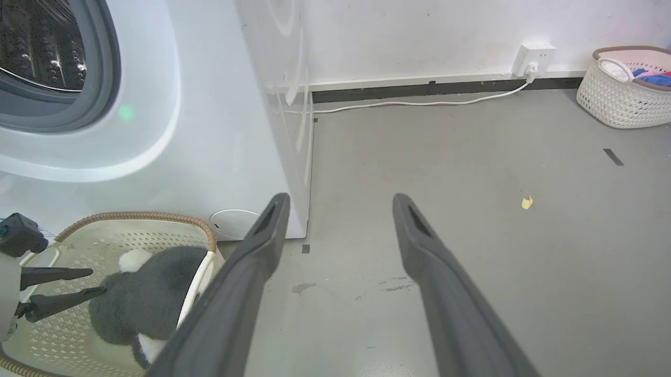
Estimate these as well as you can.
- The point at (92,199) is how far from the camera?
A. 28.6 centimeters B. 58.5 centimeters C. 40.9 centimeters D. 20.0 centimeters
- C
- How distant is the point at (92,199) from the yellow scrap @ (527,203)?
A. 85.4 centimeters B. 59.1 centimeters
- A
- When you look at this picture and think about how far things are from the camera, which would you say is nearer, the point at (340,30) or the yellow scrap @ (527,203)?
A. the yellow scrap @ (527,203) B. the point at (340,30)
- A
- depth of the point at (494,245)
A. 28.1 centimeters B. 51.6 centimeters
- B
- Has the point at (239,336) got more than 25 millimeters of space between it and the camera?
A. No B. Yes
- B
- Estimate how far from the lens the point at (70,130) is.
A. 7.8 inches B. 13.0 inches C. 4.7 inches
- B
